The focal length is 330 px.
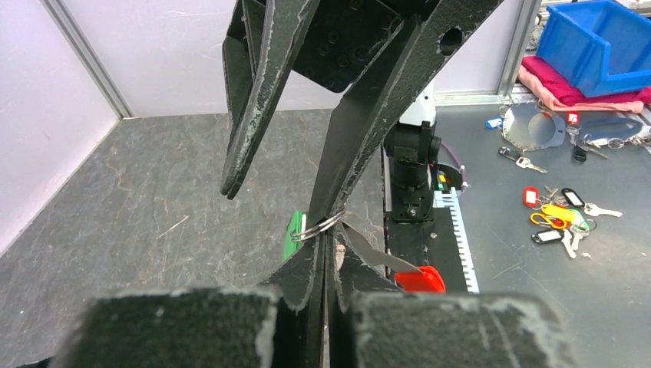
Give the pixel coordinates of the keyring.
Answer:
(318, 227)

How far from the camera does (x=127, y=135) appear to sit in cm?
84.9

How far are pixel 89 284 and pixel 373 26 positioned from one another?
631 millimetres

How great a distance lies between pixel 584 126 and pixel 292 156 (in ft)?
2.049

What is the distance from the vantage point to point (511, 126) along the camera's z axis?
717 mm

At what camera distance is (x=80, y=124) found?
0.812 metres

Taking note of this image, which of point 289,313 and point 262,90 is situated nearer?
point 289,313

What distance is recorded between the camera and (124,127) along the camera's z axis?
34.39 inches

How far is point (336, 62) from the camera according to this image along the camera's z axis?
0.155 meters

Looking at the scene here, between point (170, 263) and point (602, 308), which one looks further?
point (170, 263)

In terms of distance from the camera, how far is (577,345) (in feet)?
1.356

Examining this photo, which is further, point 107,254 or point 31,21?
point 31,21

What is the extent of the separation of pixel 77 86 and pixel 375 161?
29.44 inches

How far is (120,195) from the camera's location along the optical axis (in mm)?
690

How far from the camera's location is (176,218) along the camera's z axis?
0.633 m

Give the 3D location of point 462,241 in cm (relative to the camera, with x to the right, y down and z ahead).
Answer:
(21.3, 9.2, 53.5)

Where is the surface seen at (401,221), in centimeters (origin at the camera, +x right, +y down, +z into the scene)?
(12.2, 6.2, 57.0)

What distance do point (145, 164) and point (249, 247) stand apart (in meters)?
0.374
